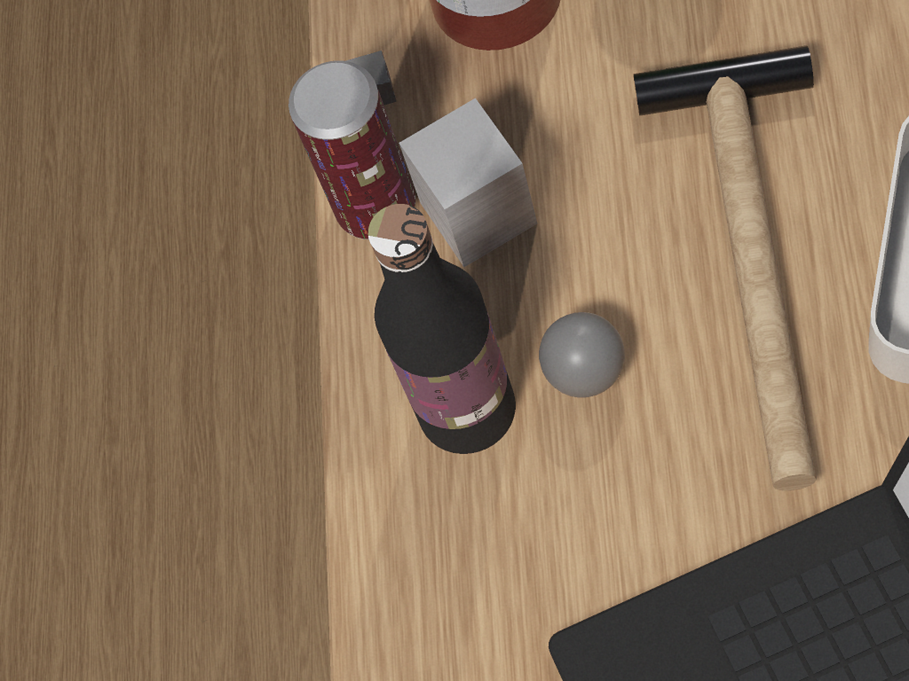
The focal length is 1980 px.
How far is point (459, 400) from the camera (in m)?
1.115
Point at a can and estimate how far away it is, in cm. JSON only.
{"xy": [350, 143], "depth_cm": 114.8}
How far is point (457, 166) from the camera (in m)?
1.183
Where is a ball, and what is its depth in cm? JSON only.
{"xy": [581, 355], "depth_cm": 114.9}
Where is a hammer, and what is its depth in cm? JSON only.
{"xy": [749, 229], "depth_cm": 119.2}
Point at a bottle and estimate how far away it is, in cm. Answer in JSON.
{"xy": [438, 337], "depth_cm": 105.2}
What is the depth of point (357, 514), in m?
1.182
